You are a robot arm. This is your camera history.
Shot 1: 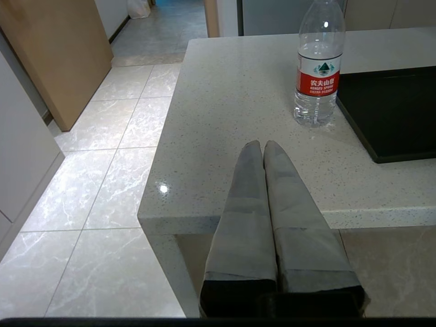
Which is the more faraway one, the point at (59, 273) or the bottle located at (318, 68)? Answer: the point at (59, 273)
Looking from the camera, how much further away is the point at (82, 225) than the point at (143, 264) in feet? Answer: about 0.7 ft
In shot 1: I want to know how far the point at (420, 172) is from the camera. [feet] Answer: about 1.3 ft
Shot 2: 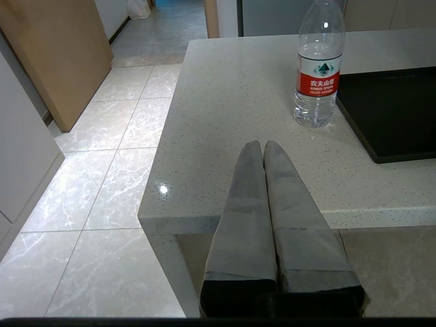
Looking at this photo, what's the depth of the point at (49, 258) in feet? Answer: about 4.7 ft
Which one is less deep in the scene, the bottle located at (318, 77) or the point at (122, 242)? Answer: the bottle located at (318, 77)
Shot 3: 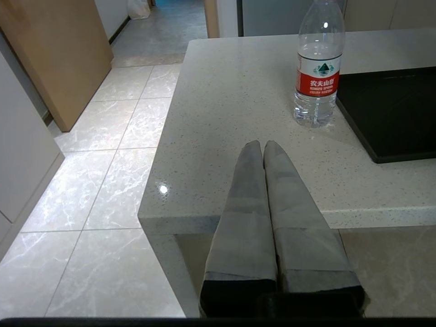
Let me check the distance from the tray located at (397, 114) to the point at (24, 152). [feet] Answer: about 5.8 ft
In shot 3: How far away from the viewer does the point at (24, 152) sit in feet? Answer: about 5.4 ft
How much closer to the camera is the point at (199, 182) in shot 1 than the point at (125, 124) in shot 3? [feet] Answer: 6.1 ft
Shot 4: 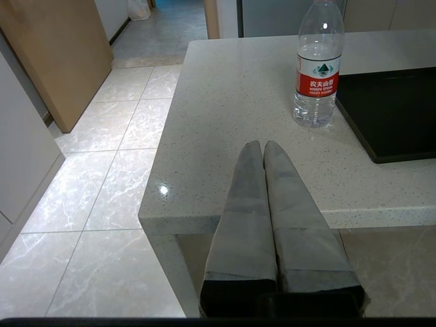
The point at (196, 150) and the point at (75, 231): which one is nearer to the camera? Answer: the point at (196, 150)
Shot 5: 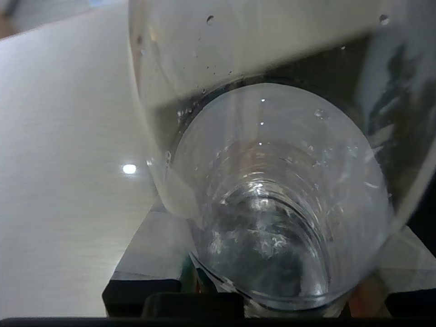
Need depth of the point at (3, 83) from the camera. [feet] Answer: about 1.7 ft
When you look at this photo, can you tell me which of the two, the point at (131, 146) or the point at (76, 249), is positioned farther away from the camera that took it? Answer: the point at (131, 146)
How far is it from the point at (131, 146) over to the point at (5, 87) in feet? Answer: about 1.0 ft
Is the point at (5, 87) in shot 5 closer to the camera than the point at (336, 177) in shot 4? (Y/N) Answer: N
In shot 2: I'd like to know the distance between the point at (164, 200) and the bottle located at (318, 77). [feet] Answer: about 0.9 ft
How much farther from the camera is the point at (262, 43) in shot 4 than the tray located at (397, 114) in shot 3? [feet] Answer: 1.0 ft
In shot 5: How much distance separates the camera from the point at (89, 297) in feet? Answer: about 0.8 ft
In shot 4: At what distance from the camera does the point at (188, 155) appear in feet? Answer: about 1.5 ft
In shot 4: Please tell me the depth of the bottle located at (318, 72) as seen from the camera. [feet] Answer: about 1.4 ft
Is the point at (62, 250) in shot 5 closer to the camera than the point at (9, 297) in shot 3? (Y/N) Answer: Y
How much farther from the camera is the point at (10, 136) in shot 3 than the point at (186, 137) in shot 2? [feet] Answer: 3.4 ft
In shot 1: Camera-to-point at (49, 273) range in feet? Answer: about 4.5 ft
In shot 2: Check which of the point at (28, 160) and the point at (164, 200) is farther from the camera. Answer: the point at (28, 160)
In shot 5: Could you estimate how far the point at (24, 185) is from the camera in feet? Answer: about 1.2 ft
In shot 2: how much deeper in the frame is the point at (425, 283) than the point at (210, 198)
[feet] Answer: about 2.2 ft
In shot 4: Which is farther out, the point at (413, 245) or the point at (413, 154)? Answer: the point at (413, 245)
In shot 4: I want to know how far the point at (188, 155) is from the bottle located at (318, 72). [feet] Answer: about 0.8 ft
